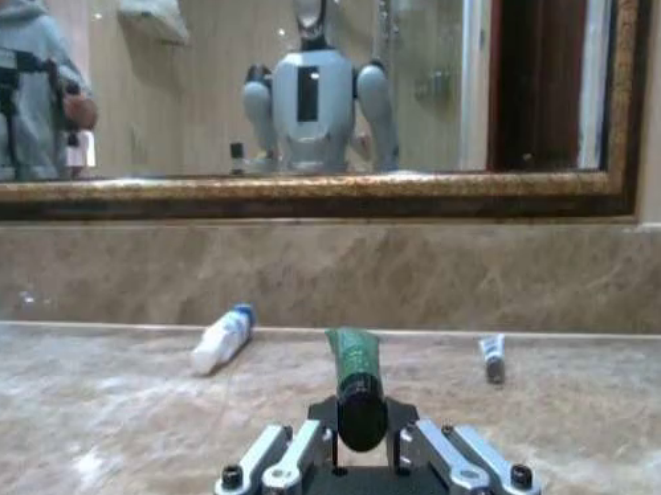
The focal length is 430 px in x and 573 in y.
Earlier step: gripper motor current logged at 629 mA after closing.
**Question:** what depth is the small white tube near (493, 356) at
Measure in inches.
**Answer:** about 19.6 inches

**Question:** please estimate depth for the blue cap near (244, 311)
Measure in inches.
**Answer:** about 24.5 inches

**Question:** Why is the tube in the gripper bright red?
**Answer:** It isn't red, the tube in the gripper is green.

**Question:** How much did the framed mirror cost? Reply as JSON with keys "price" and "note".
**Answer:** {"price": null, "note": "can't tell the price from a photo"}

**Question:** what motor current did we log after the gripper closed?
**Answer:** It was logged at 629 mA.

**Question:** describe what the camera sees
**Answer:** A gripper holds a green tube with a black cap over a marble-look counter with two other tubes or bottles on it, below a framed mirror reflecting a humanoid robot and part of a person.

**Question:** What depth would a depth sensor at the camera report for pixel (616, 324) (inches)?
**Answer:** about 24.3 inches

